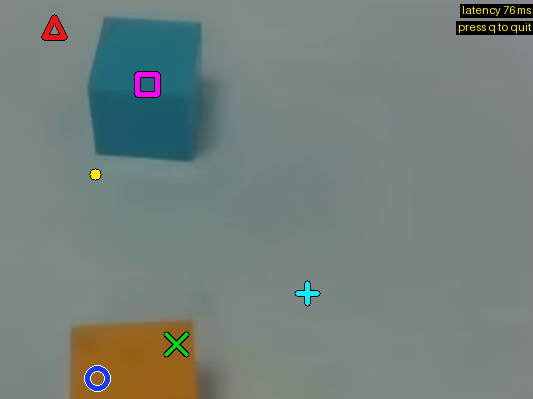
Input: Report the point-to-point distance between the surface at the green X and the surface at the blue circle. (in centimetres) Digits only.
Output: 2.8
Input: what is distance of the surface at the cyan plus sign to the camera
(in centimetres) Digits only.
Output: 43.3
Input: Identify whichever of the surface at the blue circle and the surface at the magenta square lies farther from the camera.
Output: surface at the magenta square
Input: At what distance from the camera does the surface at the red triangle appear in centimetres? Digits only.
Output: 52.1
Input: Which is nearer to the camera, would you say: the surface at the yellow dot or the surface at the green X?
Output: surface at the green X
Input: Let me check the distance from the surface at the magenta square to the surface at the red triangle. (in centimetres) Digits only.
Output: 9.6
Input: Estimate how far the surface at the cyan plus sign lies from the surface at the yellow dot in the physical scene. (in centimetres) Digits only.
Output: 10.1
